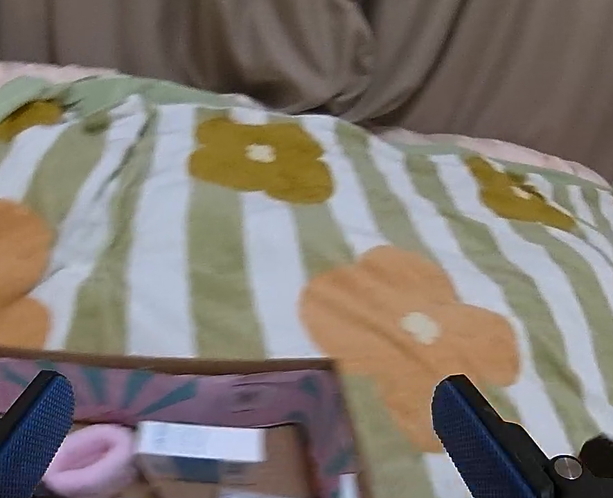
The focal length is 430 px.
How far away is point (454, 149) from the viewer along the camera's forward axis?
943 mm

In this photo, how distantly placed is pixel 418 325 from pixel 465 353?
2.60 inches

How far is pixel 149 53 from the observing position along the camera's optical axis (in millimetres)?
856

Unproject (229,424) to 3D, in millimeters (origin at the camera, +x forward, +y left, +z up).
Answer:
(318, 59, -142)

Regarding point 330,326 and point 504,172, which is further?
point 504,172

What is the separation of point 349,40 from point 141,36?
46.6 centimetres

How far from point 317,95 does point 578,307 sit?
0.67 metres

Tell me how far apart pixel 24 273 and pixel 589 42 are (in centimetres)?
144.3

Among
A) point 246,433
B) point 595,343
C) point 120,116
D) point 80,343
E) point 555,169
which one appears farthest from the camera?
point 555,169

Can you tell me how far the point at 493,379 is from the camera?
1.482 feet

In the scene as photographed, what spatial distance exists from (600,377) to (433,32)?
2.526ft

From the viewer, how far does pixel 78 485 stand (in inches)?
9.04

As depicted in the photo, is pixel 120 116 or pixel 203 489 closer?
pixel 203 489

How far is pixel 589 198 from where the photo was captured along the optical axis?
967 mm

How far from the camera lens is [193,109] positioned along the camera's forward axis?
0.79 metres

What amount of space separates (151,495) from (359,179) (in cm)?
60.0

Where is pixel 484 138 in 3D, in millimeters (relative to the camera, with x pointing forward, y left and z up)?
(1086, -501, 303)

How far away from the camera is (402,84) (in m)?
0.91

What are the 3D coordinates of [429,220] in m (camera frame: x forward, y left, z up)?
(0.696, -0.208, 0.048)

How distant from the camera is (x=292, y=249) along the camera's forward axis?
54.0 cm

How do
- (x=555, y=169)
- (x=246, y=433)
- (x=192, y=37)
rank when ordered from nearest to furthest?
(x=246, y=433) → (x=192, y=37) → (x=555, y=169)

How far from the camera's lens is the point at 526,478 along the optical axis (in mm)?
65

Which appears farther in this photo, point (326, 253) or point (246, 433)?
point (326, 253)
